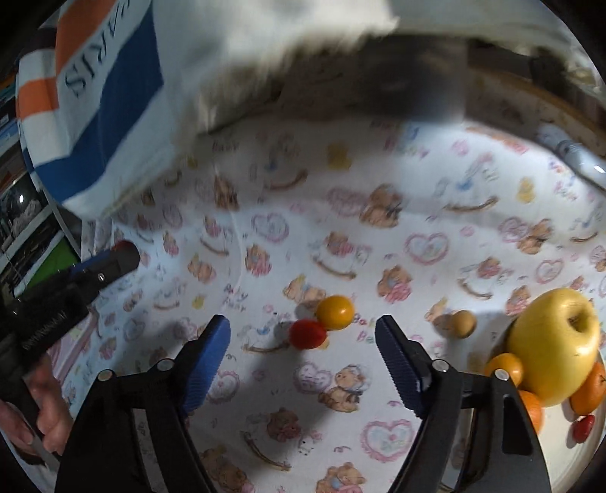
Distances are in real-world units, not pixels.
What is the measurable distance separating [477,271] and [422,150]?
0.112m

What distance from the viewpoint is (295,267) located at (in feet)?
0.714

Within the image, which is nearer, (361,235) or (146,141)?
(146,141)

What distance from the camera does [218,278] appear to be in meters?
0.244

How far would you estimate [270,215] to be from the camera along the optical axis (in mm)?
194

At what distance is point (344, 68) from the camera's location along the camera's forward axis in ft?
0.615

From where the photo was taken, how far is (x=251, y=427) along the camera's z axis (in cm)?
12.8

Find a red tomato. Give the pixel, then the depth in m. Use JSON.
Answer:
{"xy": [308, 334], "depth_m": 0.165}

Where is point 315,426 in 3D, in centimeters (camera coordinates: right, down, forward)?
(0.8, 11.5, 12.6)

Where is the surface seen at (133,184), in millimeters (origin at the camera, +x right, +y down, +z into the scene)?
(-126, -52, 133)

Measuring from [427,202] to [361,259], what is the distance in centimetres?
7.5

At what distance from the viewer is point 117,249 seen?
139 mm

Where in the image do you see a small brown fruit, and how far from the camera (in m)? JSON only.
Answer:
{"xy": [463, 323], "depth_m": 0.144}

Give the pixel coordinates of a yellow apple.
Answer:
[555,345]

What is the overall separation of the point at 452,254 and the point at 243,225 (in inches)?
7.26

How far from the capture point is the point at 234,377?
0.159 meters

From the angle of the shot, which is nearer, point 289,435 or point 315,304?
point 289,435

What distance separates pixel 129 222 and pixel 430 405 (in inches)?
15.18

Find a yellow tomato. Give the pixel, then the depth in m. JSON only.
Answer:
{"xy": [335, 312], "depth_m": 0.169}

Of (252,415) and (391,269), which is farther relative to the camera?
(391,269)

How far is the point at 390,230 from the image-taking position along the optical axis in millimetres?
163
